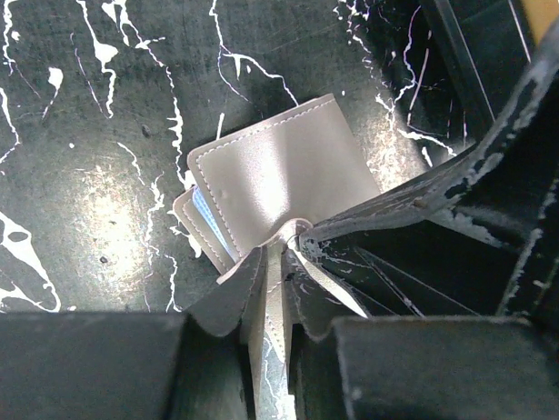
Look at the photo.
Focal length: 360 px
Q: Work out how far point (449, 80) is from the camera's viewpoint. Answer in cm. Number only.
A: 17.2
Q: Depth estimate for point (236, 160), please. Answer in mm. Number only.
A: 143
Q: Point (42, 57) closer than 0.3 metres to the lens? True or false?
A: True.
